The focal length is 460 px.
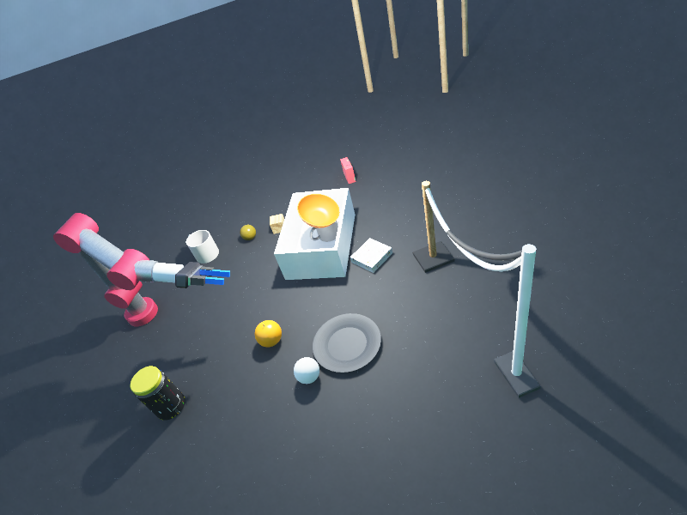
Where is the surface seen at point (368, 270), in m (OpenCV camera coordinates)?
(0.079, 0.042, 1.440)

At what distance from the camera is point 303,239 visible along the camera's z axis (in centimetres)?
161.0

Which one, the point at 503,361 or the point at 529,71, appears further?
the point at 529,71

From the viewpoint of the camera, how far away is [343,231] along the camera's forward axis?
1450mm

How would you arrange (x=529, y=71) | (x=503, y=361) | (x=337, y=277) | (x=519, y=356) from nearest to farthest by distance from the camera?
(x=519, y=356)
(x=503, y=361)
(x=337, y=277)
(x=529, y=71)

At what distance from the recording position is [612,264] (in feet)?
4.155

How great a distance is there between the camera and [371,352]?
121.6cm

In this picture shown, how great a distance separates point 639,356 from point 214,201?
5.077 ft

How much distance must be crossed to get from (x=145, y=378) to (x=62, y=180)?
64.89 inches

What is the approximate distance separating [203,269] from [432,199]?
646mm

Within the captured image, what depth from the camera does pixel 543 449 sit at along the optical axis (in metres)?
0.973

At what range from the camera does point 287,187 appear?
1860 mm

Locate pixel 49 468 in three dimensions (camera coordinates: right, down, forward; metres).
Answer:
(-0.758, 0.543, 1.187)

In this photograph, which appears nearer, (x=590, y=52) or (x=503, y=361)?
(x=503, y=361)

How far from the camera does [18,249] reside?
195.4 cm

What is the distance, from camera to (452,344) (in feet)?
3.920

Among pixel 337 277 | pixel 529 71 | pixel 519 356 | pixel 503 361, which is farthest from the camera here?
pixel 529 71

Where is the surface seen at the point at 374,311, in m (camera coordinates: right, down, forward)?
(0.090, 0.154, 1.325)

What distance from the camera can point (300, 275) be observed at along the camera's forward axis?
146.6cm

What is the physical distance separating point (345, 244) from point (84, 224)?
745 millimetres

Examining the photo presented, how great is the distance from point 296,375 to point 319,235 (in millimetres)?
548

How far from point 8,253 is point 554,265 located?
6.943 ft

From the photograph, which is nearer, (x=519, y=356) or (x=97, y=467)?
(x=519, y=356)
